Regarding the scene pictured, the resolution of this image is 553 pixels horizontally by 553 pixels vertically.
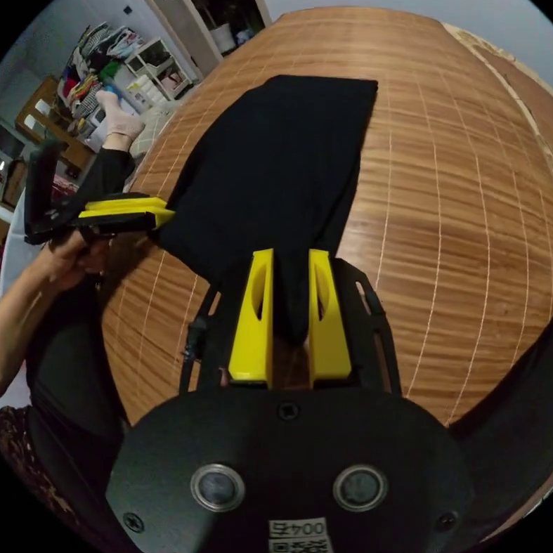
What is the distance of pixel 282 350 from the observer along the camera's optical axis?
0.207 meters

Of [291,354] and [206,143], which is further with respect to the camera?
[206,143]

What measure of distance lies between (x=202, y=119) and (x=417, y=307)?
1.673ft

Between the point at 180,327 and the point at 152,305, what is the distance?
6.9 cm

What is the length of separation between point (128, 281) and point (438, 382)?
0.473 metres

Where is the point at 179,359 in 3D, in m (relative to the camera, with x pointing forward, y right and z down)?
(0.243, -0.134, 0.114)

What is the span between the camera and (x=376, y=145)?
0.208m

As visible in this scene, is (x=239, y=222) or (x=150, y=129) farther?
(x=150, y=129)

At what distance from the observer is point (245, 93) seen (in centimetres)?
28.4

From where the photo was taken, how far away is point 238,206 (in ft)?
0.759

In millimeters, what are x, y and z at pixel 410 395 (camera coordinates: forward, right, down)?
(159, 139, 132)

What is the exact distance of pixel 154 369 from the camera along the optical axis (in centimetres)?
25.7

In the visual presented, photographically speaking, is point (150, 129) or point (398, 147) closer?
point (398, 147)

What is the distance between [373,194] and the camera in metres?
0.201

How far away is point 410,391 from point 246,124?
16.68 inches

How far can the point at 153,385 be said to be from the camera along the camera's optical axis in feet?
0.837

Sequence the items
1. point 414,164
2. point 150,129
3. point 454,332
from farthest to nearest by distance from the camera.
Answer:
1. point 150,129
2. point 414,164
3. point 454,332

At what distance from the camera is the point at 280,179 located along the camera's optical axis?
223 millimetres

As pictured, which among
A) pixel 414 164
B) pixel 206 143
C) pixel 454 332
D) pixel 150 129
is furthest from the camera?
pixel 150 129

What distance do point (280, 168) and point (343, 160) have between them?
0.268 ft

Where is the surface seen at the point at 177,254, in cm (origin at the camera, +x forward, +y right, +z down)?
(25.3, -13.7, -2.9)

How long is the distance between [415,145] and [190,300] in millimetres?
376

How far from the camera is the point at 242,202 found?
9.08 inches
